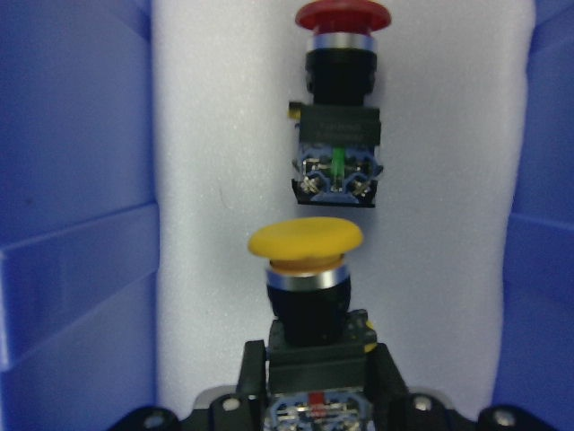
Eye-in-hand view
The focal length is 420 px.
Of the two, pixel (260,113) and pixel (346,83), the one nearest the camera is pixel (346,83).
Along the viewing axis, pixel (149,347) lies beyond pixel (228,403) by 3.5 inches.
From where the picture was taken, pixel (475,33) is about 7.5 inches away.
Of pixel (424,417) and pixel (205,255), the lower depth value goes to pixel (424,417).
